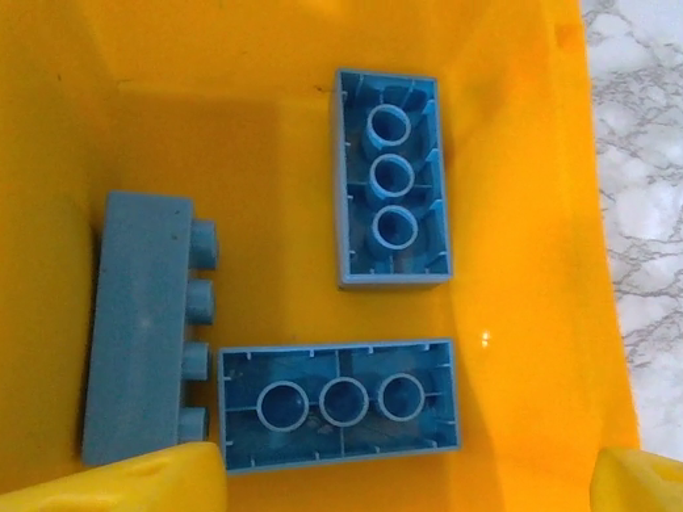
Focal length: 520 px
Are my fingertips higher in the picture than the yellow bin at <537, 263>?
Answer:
No
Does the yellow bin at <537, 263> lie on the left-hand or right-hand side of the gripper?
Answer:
Right
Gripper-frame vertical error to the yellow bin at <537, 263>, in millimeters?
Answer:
Up 25 millimetres
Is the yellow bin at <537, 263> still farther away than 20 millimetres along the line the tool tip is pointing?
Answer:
Yes
